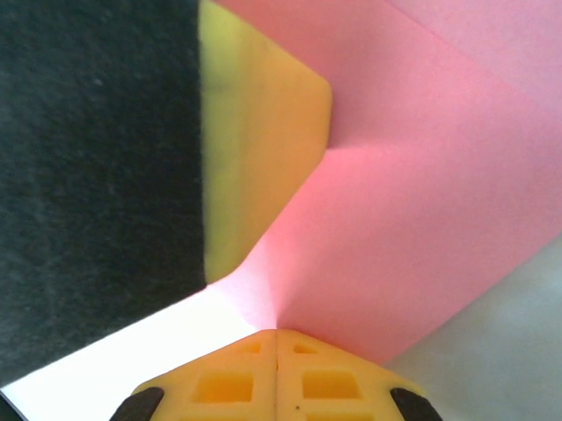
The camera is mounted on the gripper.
Measured from the camera, the farther of point column 215, row 85 and the paper sheet located at column 424, row 199 is the paper sheet located at column 424, row 199.
Weighing point column 410, row 379 against point column 50, row 54 for camera distance, the nearer is point column 50, row 54.
From the paper sheet located at column 424, row 199 to point column 410, row 379 it is 0.04 m.
